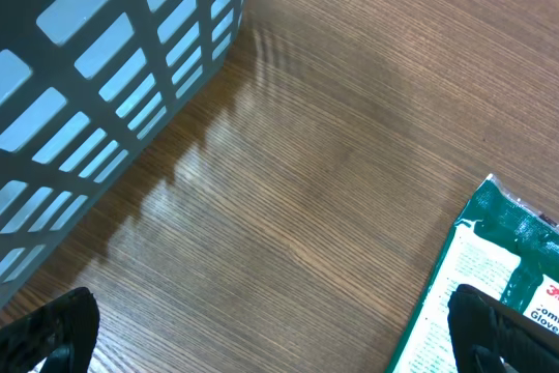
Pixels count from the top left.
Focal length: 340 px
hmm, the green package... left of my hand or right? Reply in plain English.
From what I can see, right.
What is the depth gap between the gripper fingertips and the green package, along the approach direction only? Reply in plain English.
13.7 cm more.
